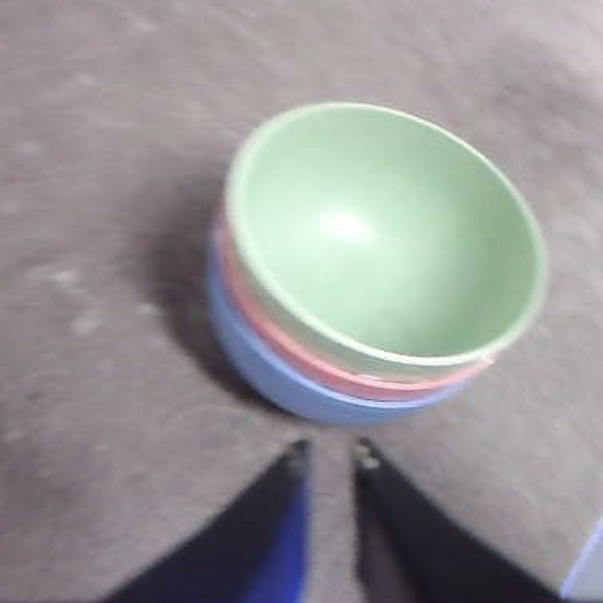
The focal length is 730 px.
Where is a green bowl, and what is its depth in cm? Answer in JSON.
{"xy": [389, 246], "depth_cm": 41.7}
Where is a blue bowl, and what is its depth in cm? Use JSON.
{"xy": [264, 370], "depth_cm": 32.6}
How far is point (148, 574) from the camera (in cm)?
8.6
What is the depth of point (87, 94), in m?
0.47
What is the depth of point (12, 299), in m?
0.37
